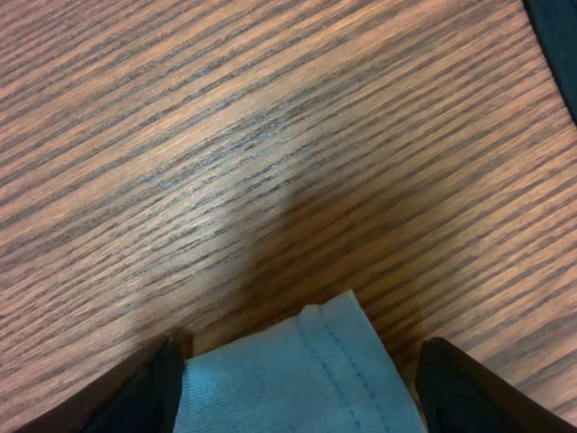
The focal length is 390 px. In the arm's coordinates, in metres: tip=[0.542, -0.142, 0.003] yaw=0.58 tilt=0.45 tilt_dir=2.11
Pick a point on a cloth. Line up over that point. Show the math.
Cloth: pixel (304, 378)
Going straight down, the gripper lands at: (298, 353)
Error right in the image ≈ 0.001 m
Error up in the image ≈ -0.007 m
Image right, in the arm's axes = (cos(yaw), sin(yaw)) = (cos(0.58), sin(0.58)) = (0.836, 0.548)
Image up, in the arm's axes = (-sin(yaw), cos(yaw)) = (-0.548, 0.836)
Move = error right × image right + error up × image up = 0.001 × (0.836, 0.548) + (-0.007) × (-0.548, 0.836) = (0.005, -0.005) m
Target = tip + move = (0.542, -0.142) + (0.005, -0.005) = (0.547, -0.147) m
Distance to move = √(0.005² + (-0.005)²) = 0.007 m
Already lined up (within 0.02 m)? 0.007 < 0.02, so yes
